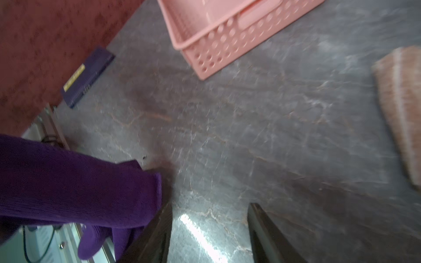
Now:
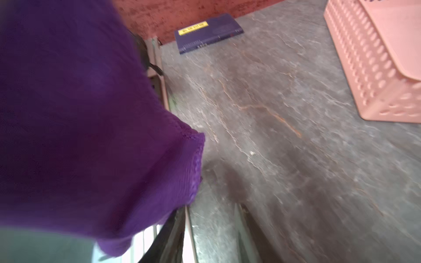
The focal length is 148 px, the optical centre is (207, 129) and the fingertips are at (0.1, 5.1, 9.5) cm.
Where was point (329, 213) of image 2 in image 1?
[197, 164]
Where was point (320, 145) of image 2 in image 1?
[184, 118]
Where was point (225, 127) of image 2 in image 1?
[122, 149]
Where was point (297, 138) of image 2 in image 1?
[169, 124]
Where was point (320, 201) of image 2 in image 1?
[191, 160]
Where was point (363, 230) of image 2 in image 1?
[216, 161]
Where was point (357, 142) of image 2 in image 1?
[204, 100]
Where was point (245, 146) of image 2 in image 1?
[138, 154]
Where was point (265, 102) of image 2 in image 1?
[144, 108]
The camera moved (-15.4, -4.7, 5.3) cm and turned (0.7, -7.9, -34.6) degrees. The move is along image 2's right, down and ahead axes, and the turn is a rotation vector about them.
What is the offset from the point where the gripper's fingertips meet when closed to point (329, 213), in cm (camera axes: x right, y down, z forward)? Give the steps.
Match in image 1: (197, 164)
Lens distortion: small
Without the rotation = (197, 164) rotated by (-0.7, 7.9, 34.6) degrees = (198, 160)
Disparity in x = 198 - 329 = -131 px
Pixels from centre = 198 - 207 = -9 px
Depth = (focal length · move right - pixels from centre · move ahead) / disparity = (148 · (-15.4) - (-9) · 5.3) / (-131) = (-2279.2 - (-47.7)) / (-131) = -2231.5 / (-131) = 17.0 cm
Right of the camera ≈ 14.1 cm
Down from the camera ≈ 9.0 cm
From the fingertips = (right, down, depth) - fingertips = (14.1, 9.0, 17.0) - (0.1, 5.1, 9.5) = (14.0, 3.9, 7.5) cm
Is that point where the fingertips would close? no
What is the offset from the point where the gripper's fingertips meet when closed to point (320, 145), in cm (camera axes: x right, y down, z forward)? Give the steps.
Match in image 1: (184, 118)
Lens distortion: small
Without the rotation = (184, 118) rotated by (-0.7, 7.9, 34.6) degrees = (213, 115)
Disparity in x = 213 - 320 = -107 px
Pixels from centre = 213 - 207 = 6 px
Depth = (focal length · move right - pixels from centre · move ahead) / disparity = (148 · (-15.4) - 6 · 5.3) / (-107) = (-2279.2 - 31.8) / (-107) = -2311 / (-107) = 21.6 cm
Right of the camera ≈ 16.5 cm
Down from the camera ≈ 2.1 cm
From the fingertips = (right, down, depth) - fingertips = (16.5, 2.1, 21.6) - (0.1, 5.1, 9.5) = (16.4, -3.0, 12.1) cm
Is that point where the fingertips would close? no
